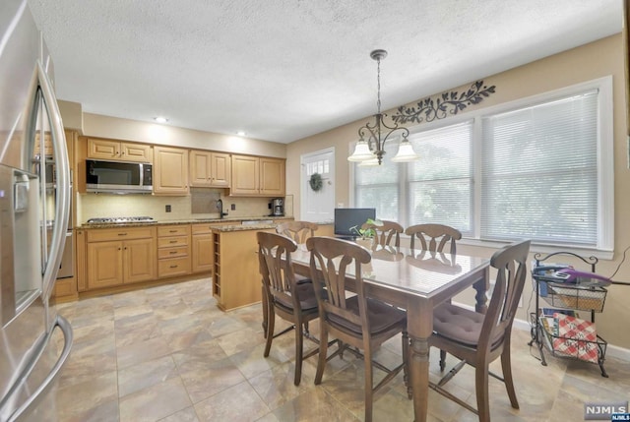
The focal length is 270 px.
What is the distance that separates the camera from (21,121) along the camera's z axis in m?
0.70

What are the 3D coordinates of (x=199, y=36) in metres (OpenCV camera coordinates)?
(-0.92, -1.39, 2.12)

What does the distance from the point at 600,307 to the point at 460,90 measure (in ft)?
7.75

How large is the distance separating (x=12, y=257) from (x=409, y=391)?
6.52ft

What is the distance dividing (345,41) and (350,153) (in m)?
2.16

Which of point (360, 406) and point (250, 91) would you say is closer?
point (360, 406)

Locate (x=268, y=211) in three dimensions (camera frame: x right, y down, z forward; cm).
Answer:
(-103, 2, 586)

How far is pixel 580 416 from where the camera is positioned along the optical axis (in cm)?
152

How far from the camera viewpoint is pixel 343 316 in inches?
61.9

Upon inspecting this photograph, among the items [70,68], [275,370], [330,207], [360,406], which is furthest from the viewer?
[330,207]

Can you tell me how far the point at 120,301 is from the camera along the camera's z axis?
134 inches

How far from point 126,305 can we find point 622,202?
16.4 ft

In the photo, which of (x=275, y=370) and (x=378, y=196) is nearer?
(x=275, y=370)

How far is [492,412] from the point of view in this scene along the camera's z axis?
1.56 metres

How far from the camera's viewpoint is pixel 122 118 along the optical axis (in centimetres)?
395

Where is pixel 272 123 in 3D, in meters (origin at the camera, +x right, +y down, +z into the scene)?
(-0.70, -1.43, 4.34)

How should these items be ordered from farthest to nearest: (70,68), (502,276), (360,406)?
(70,68) → (360,406) → (502,276)

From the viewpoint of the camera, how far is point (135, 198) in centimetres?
432

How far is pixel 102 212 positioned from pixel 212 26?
353 centimetres

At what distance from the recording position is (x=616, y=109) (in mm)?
2090

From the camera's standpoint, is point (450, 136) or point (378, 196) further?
point (378, 196)

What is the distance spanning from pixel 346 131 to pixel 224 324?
3.31 metres

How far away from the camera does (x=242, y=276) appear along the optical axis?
313 cm
